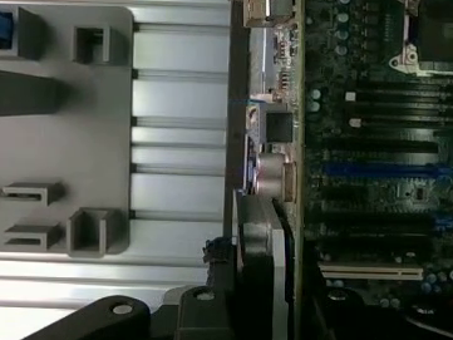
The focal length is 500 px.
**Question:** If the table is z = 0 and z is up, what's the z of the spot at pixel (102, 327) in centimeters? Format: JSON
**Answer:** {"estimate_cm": 32.4}

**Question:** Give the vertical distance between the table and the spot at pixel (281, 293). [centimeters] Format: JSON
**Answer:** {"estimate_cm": 29.3}

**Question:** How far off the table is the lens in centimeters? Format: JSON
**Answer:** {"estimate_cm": 41.5}

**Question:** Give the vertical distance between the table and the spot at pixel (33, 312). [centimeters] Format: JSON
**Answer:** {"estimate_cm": 0.0}

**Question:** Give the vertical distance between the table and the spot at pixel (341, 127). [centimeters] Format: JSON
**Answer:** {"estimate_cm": 1.5}

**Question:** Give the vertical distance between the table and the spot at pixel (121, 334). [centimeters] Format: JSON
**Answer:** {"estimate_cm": 32.2}

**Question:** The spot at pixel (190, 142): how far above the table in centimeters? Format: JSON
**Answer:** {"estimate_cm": 0.0}

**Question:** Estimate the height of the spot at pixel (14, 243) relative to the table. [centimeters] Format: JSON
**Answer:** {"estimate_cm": 2.8}

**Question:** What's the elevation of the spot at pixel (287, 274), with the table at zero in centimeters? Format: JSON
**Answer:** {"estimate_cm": 29.1}

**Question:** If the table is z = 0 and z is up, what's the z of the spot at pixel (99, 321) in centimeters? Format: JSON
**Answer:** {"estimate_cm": 32.2}

